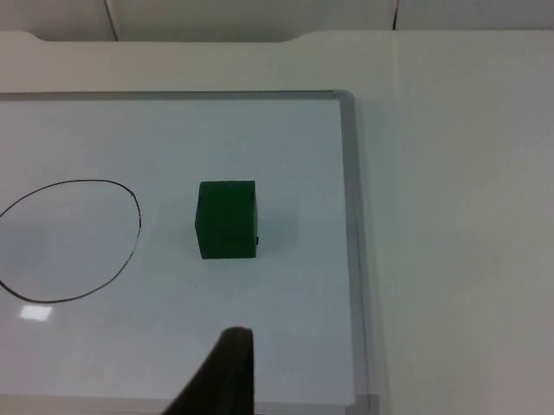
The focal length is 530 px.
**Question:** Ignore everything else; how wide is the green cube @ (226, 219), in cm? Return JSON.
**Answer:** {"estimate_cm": 5.1}

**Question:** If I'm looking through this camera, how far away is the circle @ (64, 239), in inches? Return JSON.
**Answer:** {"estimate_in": 19.6}

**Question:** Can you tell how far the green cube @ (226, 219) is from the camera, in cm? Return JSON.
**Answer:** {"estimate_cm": 43.9}

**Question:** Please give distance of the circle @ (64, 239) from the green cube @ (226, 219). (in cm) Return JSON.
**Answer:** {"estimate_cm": 16.8}

